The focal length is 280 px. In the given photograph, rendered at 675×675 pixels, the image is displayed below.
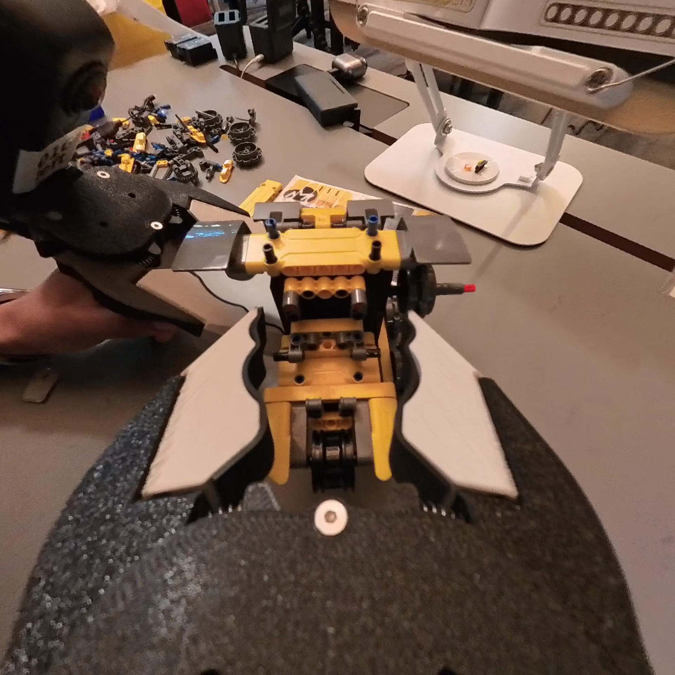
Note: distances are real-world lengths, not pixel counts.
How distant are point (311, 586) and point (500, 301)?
276mm

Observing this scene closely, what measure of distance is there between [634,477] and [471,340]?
13.4 cm

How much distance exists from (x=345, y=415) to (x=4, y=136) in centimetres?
18.5

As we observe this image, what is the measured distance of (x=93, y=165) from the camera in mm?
379

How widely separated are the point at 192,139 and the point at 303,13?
2880mm

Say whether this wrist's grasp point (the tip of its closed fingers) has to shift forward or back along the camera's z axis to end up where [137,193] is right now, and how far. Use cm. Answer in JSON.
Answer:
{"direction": "forward", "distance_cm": 2.0}

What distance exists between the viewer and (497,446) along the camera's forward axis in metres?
0.069

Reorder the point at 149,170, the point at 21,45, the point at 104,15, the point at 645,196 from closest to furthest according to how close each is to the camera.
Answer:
the point at 21,45
the point at 645,196
the point at 149,170
the point at 104,15

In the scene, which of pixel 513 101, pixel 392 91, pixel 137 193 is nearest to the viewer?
pixel 137 193

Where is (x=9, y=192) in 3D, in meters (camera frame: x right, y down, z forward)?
(-0.156, -0.069, 0.134)

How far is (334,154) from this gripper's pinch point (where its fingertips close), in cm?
33.2

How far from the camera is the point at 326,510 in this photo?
0.056m

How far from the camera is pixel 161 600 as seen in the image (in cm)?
4.2

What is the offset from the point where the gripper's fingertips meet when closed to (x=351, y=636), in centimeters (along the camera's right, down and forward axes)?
(0.2, 5.6, -11.3)

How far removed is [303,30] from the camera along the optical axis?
2.363 m

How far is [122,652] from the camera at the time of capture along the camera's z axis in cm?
3.8

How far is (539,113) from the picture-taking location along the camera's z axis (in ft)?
6.005

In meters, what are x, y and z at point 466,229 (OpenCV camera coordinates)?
(0.140, -0.118, 0.309)

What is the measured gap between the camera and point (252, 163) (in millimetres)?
378

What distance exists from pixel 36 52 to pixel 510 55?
0.245 meters

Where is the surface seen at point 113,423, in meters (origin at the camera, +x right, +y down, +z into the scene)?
(-0.174, 0.067, 0.219)

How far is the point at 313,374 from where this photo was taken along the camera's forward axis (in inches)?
6.00

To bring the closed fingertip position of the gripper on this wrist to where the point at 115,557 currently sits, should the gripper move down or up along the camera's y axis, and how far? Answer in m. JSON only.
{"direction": "down", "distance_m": 0.053}

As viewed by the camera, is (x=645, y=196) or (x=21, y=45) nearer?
(x=21, y=45)

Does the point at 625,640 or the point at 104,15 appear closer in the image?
the point at 625,640

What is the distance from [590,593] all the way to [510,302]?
255 mm

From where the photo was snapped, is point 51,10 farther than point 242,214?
No
